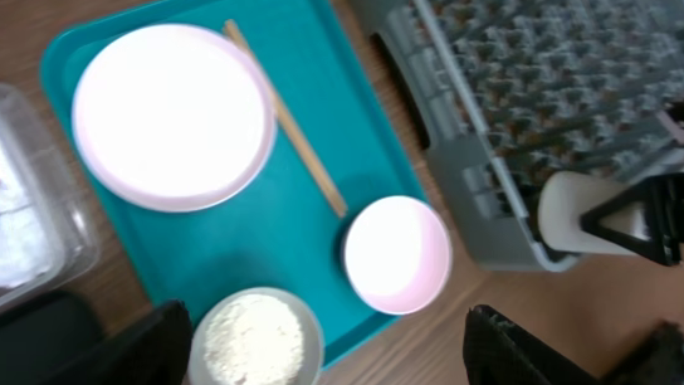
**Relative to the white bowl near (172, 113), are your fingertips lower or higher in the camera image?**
lower

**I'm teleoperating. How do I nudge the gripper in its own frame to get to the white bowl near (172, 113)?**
6.3in left / 2.1in down / 12.9in forward

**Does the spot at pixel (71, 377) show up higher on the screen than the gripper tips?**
no

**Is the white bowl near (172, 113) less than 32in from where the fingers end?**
yes

